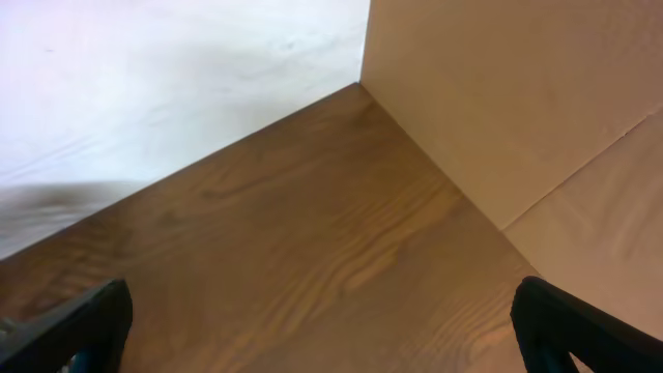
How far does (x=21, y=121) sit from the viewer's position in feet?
1.323

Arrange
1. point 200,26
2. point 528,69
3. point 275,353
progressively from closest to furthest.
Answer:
point 528,69 < point 200,26 < point 275,353

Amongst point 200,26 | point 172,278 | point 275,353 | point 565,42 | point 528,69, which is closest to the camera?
point 565,42

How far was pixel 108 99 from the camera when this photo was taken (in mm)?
444

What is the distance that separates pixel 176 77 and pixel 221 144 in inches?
7.19

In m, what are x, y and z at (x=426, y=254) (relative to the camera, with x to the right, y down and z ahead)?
(0.162, 0.115, 0.556)

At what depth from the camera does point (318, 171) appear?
62.8cm

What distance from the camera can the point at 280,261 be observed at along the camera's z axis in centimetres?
54.8

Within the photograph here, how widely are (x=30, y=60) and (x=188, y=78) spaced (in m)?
0.175

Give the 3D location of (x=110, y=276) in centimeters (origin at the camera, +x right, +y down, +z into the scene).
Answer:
(-35.1, 14.6, 53.5)

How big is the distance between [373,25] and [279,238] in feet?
1.349

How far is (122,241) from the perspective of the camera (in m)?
0.563

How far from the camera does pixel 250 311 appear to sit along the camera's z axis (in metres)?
0.511

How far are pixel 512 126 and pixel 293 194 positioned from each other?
360 mm

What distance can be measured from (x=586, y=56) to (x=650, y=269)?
0.264m

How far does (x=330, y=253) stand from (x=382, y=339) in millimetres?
151

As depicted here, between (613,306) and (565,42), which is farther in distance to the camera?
(613,306)

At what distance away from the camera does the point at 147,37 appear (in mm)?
414

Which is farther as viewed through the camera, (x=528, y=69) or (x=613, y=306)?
(x=613, y=306)

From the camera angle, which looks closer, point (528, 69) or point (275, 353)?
point (528, 69)

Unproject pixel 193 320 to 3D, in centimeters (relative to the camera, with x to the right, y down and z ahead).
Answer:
(-20.5, 20.5, 50.5)

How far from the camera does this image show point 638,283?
0.412m

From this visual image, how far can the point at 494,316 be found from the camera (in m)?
0.511
